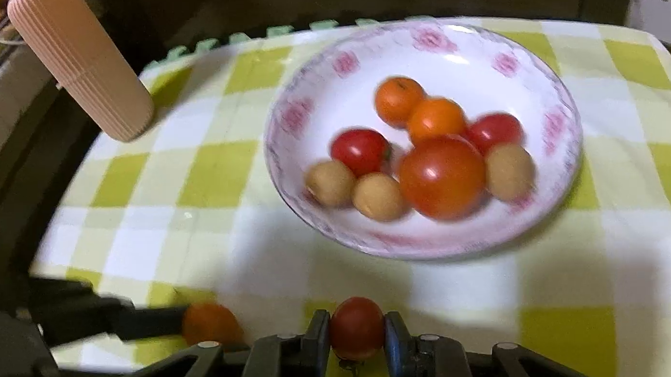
**Out of the tan round fruit located at (x=511, y=170) and the tomato located at (x=444, y=172), which is bigger in real life?**
the tomato

**Seen in the photo, is the tall pink ribbed cylinder positioned left or right of the tan round fruit located at (x=511, y=170)?**
left

**Where is the red fruit located at (x=363, y=150) relative to the tan round fruit located at (x=511, y=170) in the image, left or right?**
left

**Look at the tomato located at (x=444, y=172). Is the tall pink ribbed cylinder farther from the camera than that, or closer?**
farther

**Which way does the tomato located at (x=444, y=172) need to move, left or right, to be horizontally centred in the photo?**
left

**In the camera image, is the tan round fruit located at (x=511, y=170) up or down from the tall pink ribbed cylinder?**
down

**The tomato located at (x=444, y=172) doesn't move. Which direction in the frame, up or down, does the tall pink ribbed cylinder have to travel to reach it?**
down

**Tell me whether the tall pink ribbed cylinder has to head closer to the camera or farther from the camera to reach the tan round fruit located at (x=511, y=170).**
closer

